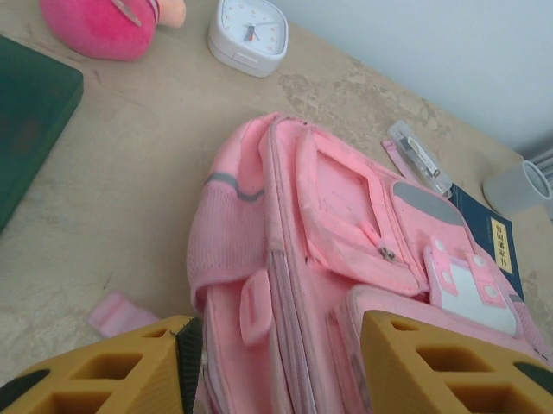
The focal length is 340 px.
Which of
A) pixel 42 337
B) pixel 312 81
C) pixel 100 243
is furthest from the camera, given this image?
pixel 312 81

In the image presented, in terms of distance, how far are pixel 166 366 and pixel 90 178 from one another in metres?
0.23

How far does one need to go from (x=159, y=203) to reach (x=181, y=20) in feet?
0.60

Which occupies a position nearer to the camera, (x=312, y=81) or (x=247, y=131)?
(x=247, y=131)

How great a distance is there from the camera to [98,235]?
0.25 meters

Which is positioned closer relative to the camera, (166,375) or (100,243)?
(166,375)

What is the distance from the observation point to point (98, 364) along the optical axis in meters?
0.07

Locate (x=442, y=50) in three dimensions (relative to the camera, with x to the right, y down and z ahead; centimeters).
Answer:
(31.4, -28.6, 61.6)

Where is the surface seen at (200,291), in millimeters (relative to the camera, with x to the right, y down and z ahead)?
(-45, 55, 212)

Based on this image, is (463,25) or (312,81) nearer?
(312,81)

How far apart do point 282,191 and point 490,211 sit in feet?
1.52

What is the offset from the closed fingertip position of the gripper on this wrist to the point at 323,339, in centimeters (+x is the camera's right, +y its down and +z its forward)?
(2.7, 4.0, 9.0)

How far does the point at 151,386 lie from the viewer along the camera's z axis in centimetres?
6.3

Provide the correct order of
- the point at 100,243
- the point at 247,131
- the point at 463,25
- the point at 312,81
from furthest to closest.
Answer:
the point at 463,25 > the point at 312,81 > the point at 247,131 > the point at 100,243

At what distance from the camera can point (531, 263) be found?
22.55 inches

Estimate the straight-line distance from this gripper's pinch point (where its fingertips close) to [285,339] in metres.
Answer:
0.09

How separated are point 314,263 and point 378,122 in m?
0.36

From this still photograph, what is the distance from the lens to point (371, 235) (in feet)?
0.97

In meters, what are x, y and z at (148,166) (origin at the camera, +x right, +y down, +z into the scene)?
(-0.108, -0.034, 0.292)

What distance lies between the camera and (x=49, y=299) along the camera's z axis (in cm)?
21.5

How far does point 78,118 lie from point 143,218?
102 mm

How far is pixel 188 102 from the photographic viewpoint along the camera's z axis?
1.131ft

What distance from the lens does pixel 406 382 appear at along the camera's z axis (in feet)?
0.20

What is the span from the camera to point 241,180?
26.8cm

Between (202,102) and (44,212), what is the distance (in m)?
0.19

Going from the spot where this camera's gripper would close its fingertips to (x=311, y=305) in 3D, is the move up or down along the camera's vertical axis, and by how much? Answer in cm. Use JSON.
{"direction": "down", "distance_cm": 2.4}

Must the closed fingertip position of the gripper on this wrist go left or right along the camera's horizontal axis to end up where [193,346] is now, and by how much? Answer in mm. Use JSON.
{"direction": "left", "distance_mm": 22}
